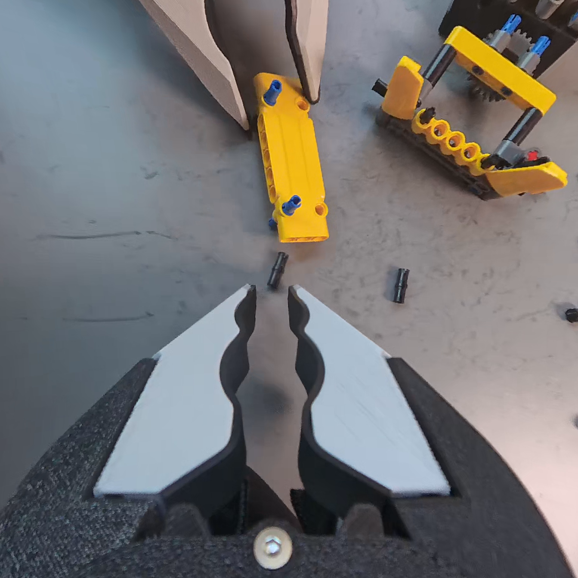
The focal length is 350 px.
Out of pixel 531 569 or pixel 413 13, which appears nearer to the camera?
pixel 531 569

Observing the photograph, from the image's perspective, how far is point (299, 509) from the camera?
5.53 inches

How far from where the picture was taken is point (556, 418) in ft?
0.540

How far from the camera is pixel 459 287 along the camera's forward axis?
171 millimetres

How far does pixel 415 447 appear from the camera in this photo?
69 mm

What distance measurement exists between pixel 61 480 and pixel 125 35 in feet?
0.625

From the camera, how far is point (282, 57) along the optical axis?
180 millimetres

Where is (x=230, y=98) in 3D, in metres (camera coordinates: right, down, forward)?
(-0.025, -0.078, 0.154)

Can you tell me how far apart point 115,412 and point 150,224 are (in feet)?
0.332

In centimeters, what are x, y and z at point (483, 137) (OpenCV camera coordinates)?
(9.7, -7.4, 18.7)

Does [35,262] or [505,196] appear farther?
[505,196]

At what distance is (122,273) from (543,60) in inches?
8.74

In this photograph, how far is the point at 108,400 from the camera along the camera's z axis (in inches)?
3.05

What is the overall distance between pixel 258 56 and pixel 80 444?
0.182 m

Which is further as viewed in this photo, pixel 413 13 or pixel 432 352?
pixel 413 13

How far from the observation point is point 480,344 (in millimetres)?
166

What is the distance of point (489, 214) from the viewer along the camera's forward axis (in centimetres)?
18.0

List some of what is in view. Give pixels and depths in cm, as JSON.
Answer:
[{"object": "small black pin", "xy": [277, 270], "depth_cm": 15.5}]
